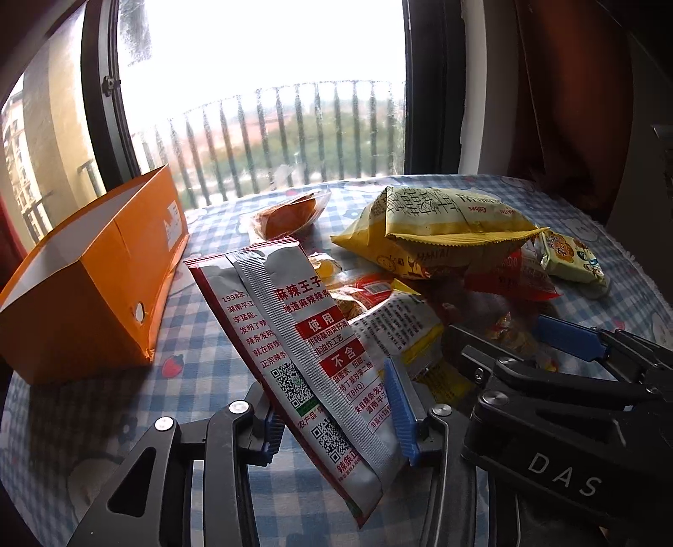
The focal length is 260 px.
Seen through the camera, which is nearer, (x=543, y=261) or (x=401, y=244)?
(x=401, y=244)

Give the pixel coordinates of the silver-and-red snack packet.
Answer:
[300, 357]

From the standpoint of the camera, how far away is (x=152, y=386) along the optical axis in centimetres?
16.4

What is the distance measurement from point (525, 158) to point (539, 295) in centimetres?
50.5

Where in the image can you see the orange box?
(91, 290)

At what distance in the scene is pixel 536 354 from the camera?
6.35 inches

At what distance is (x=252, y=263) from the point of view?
102 mm

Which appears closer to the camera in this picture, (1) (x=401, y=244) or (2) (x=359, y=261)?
(1) (x=401, y=244)

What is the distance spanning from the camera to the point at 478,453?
5.6cm

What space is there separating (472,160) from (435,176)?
0.564 feet

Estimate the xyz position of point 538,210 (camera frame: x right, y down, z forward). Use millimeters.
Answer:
(370, -154, 359)

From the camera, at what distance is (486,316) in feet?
0.66

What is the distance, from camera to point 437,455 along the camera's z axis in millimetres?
67

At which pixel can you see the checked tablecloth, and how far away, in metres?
[189, 379], 0.171 metres

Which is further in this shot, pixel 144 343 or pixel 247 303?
pixel 144 343

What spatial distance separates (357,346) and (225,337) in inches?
5.34

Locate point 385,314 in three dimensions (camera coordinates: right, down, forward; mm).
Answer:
(24, 11, 135)

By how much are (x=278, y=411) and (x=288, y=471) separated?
0.261ft

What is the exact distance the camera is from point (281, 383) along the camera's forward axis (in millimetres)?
84

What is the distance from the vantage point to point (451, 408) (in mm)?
79
